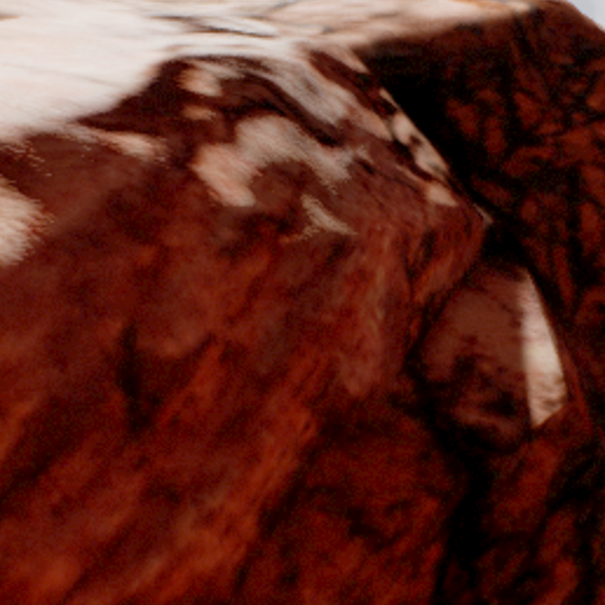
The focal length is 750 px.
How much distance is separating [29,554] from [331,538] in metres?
1.59

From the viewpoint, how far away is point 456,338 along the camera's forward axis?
4.82 m

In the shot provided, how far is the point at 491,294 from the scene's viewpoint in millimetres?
5181

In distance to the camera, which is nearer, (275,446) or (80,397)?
(80,397)

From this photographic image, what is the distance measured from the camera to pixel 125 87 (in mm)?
3858

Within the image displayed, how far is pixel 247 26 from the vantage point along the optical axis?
21.3 feet

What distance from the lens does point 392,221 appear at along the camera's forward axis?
433 cm

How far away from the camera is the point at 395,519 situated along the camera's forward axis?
3.85 m

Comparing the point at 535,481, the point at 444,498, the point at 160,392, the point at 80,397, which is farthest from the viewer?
the point at 535,481

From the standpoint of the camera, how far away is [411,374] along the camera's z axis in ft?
15.0

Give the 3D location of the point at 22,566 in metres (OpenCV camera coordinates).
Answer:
(-0.88, 0.82, 2.57)

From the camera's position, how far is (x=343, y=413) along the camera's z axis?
13.4ft

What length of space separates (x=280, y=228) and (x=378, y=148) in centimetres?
184

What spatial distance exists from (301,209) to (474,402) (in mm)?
1630

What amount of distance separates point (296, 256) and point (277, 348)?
427mm

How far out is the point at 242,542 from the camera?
3.51 m

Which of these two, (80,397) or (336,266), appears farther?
(336,266)

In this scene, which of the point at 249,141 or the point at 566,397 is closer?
the point at 249,141

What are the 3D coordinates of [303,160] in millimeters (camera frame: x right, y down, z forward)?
(16, -805, 4111)

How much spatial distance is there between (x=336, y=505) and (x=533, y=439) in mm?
1275

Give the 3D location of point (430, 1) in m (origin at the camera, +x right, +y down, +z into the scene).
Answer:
(1.35, -3.16, 7.43)

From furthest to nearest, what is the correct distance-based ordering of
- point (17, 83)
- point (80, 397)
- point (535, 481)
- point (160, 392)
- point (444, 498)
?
point (535, 481)
point (444, 498)
point (17, 83)
point (160, 392)
point (80, 397)

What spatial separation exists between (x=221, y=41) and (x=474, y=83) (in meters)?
2.36
